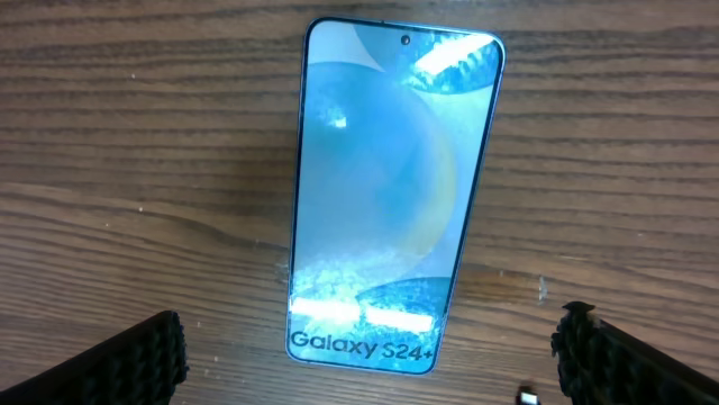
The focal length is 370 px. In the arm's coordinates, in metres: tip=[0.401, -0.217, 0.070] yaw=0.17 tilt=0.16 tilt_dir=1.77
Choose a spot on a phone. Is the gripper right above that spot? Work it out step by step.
Phone: at (400, 79)
Going straight down, the gripper lands at: (359, 235)
Offset right in the image: about 0.015 m
Offset up in the image: about 0.065 m
Image right, in the arm's axes = (cos(yaw), sin(yaw)) = (cos(0.17), sin(0.17)) = (0.986, 0.169)
Image up, in the arm's axes = (-sin(yaw), cos(yaw)) = (-0.169, 0.986)
Move = offset right * image right + offset up * image up = 0.015 * (0.986, 0.169) + 0.065 * (-0.169, 0.986) = (0.004, 0.067) m
New position = tip + move = (0.401, -0.217) + (0.004, 0.067) = (0.405, -0.150) m
Length of the move = sqrt(0.004^2 + 0.067^2) = 0.067 m
Lined up (within 0.02 m)? 0.067 >= 0.02, so no
